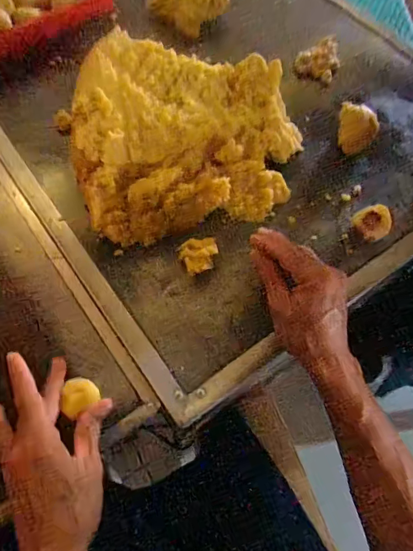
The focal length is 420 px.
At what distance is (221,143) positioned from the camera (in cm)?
49.8

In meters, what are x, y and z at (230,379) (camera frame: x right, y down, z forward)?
(0.024, 0.102, 0.408)

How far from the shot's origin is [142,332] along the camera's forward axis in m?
0.433

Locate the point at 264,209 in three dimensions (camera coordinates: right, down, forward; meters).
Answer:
(0.070, -0.080, 0.503)

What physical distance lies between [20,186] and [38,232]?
0.074 meters

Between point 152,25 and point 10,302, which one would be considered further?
point 152,25

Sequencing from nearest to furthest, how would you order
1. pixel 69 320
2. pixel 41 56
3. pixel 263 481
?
pixel 263 481 < pixel 69 320 < pixel 41 56

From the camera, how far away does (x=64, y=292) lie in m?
0.454

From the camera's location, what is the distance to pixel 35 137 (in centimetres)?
62.0

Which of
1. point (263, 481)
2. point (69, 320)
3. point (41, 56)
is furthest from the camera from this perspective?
point (41, 56)

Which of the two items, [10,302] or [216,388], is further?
[10,302]

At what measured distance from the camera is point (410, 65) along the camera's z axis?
61.5 cm

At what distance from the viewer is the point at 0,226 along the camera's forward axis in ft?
1.601

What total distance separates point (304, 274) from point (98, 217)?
0.229m

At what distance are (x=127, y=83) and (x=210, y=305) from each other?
0.831 feet

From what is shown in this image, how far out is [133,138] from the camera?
1.513 feet

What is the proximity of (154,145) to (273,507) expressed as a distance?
0.386 meters

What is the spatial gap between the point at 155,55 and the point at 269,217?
23.1 centimetres

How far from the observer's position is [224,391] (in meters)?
0.406

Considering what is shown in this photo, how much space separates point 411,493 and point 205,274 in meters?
0.279

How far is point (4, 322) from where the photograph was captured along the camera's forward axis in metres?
0.439

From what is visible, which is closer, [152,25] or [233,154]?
[233,154]

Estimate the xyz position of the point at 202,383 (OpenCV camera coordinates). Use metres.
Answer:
(-0.004, 0.106, 0.408)
